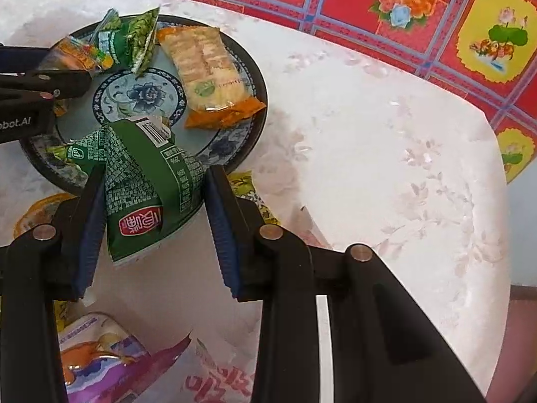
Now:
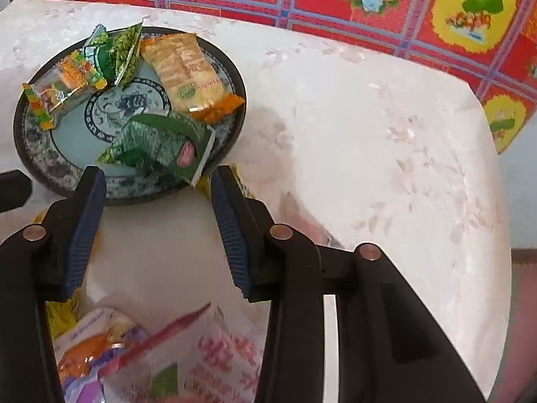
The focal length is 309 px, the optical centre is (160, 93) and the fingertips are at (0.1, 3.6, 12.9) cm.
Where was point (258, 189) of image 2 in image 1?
[271, 200]
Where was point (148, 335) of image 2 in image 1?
[142, 348]
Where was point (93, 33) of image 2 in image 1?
[105, 17]
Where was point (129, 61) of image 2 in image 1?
[147, 49]
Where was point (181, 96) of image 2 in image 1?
[199, 93]
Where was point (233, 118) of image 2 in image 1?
[252, 122]
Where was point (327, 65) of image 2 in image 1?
[350, 77]
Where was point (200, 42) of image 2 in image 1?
[223, 38]
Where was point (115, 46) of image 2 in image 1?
[133, 32]
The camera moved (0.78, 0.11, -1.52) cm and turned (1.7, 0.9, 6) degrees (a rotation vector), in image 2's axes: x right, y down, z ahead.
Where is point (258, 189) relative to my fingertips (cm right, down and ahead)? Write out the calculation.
Same point in image 1: (271, 200)
Lens distortion: too large to triangulate
Depth: about 18.3 cm
Right of the camera: about 6.2 cm
Down from the camera: about 6.1 cm
From the fingertips = (right, down, depth) - fingertips = (6.2, 6.1, 18.3) - (0.1, 3.6, 12.9) = (6.1, 2.5, 5.4) cm
Between the fingers? no
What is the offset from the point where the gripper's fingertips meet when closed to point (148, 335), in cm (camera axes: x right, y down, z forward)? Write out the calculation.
Same point in image 1: (142, 348)
Lens distortion: too large to triangulate
Depth: about 11.6 cm
Right of the camera: about -0.6 cm
Down from the camera: about 11.7 cm
From the fingertips = (right, down, depth) - fingertips = (-0.6, 11.7, 11.6) - (0.1, 3.6, 12.9) = (-0.7, 8.1, -1.3) cm
Between the fingers? no
